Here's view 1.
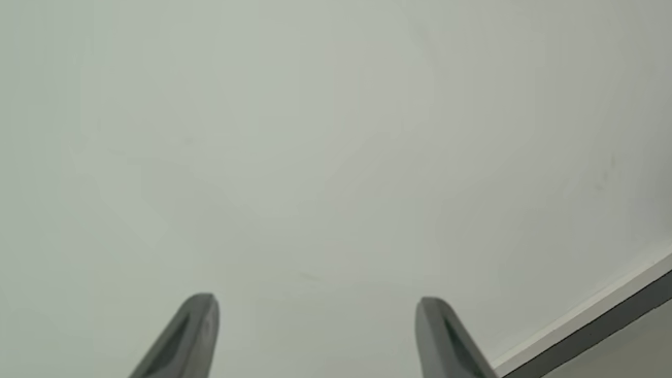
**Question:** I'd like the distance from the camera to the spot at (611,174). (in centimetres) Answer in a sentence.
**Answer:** The camera depth at the spot at (611,174) is 61.3 centimetres.

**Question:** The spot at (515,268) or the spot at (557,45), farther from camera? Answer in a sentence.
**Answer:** Seen from the camera, of the spot at (515,268) and the spot at (557,45) the further one is the spot at (515,268).

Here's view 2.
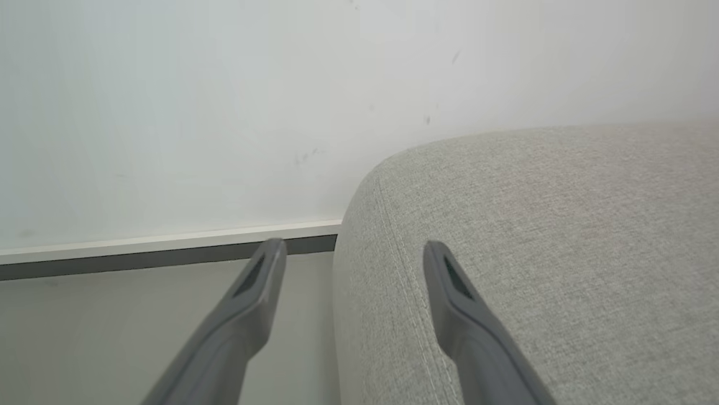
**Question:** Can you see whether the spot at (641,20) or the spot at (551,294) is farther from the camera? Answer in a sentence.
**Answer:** Between the spot at (641,20) and the spot at (551,294), the one lying at greater depth is the spot at (641,20).

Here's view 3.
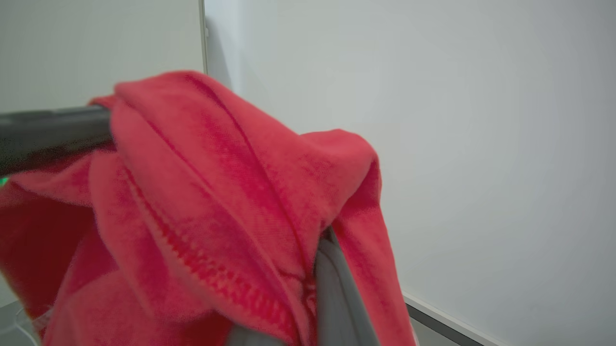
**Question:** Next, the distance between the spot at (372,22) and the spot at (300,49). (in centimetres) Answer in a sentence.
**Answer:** Between the spot at (372,22) and the spot at (300,49), the distance is 21.7 centimetres.

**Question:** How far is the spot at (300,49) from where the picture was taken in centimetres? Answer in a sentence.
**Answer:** The spot at (300,49) appears at a camera distance of 65.3 centimetres.

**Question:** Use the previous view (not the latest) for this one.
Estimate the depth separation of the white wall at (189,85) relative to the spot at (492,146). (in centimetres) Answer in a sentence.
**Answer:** The white wall at (189,85) is farther from the camera than the spot at (492,146) by 19.3 centimetres.

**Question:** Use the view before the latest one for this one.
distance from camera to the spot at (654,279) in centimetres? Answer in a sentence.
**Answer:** The distance from the camera to the spot at (654,279) is 15.4 centimetres.

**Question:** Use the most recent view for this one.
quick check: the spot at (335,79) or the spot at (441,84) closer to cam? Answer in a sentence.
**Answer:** Measured from the camera, the closer of the spot at (335,79) and the spot at (441,84) is the spot at (441,84).

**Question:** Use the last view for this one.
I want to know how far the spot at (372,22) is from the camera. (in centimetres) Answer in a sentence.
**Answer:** Along the camera's viewing axis, the spot at (372,22) is 51.1 centimetres out.

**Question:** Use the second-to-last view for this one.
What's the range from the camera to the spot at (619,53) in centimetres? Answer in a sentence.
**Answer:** The spot at (619,53) appears at a camera distance of 52.5 centimetres.

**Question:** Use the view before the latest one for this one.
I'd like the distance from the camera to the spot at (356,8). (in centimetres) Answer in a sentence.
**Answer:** The distance from the camera to the spot at (356,8) is 45.2 centimetres.

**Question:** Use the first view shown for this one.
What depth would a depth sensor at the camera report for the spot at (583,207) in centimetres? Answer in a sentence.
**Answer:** The photo places the spot at (583,207) at a depth of 63.1 centimetres.

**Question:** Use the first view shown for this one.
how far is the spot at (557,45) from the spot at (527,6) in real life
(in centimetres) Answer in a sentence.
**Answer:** Measured point to point, the spot at (527,6) and the spot at (557,45) are 5.2 centimetres apart.

